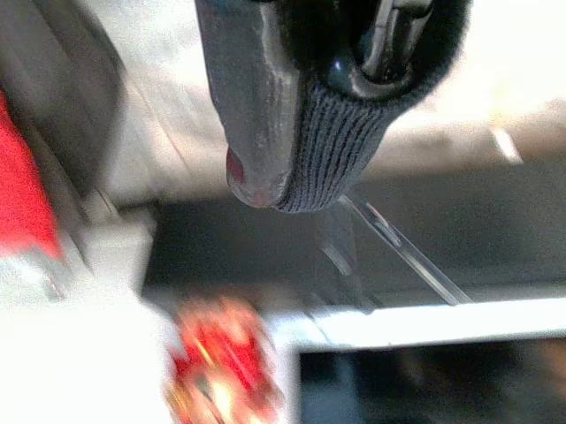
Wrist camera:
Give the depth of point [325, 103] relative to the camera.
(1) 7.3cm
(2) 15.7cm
(1)
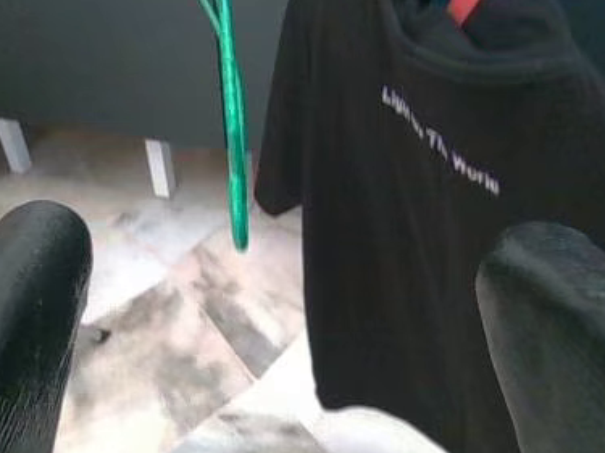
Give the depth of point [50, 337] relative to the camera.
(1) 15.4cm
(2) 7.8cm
(2)
